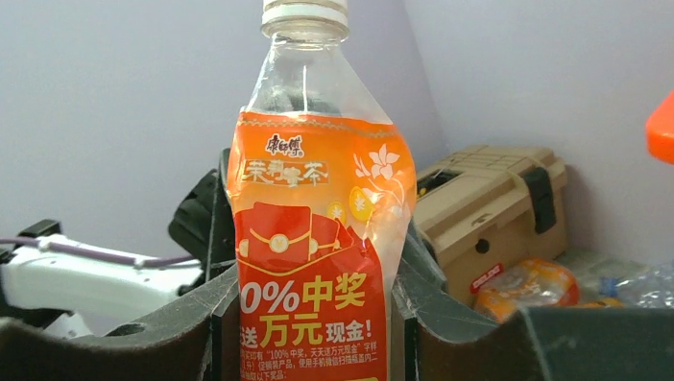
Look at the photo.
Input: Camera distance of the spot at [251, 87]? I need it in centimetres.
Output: Close to 79.2 centimetres.
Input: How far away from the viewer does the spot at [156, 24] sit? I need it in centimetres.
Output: Its depth is about 71.2 centimetres.
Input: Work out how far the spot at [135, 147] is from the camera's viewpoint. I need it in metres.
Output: Around 0.714 metres.
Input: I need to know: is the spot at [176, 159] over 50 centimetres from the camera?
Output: yes
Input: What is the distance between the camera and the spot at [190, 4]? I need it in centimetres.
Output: The depth is 73.2 centimetres.
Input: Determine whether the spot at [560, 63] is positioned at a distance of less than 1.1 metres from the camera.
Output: yes
